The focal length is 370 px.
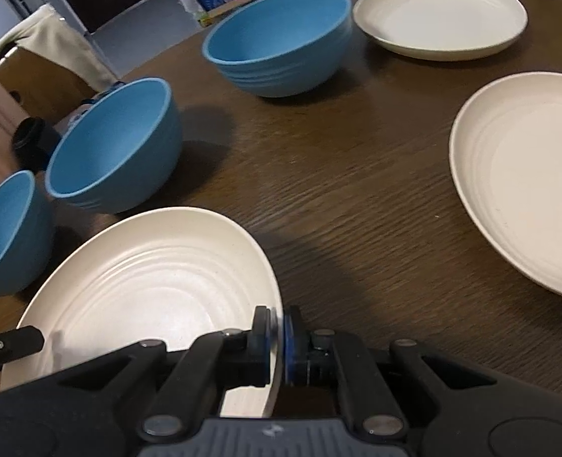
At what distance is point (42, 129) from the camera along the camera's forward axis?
46.2 cm

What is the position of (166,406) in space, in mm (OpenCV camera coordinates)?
(-21, 33, 61)

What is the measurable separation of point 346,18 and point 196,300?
0.262 metres

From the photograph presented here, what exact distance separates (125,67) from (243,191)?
2945 millimetres

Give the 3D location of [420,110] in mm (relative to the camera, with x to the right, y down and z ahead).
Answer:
(121, -101, 297)

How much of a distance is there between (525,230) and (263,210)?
0.637ft

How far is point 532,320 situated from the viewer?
0.181m

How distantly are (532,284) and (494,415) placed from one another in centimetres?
18.0

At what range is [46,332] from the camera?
0.199 meters

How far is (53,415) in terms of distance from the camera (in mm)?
52

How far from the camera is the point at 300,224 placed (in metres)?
0.275

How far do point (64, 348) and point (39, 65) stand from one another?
25.98 inches

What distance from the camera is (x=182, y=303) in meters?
0.190

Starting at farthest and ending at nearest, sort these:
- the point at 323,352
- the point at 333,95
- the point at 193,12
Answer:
the point at 193,12
the point at 333,95
the point at 323,352

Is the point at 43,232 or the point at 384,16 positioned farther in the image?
the point at 384,16

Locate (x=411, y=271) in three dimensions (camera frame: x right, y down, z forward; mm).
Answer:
(83, 27, 227)

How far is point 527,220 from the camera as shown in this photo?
0.681 ft

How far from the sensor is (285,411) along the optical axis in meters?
0.186

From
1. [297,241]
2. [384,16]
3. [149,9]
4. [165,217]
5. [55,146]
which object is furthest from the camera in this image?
[149,9]

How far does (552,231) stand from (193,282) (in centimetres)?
22.4

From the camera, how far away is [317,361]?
0.093 meters

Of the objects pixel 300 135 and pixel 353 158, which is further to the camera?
pixel 300 135
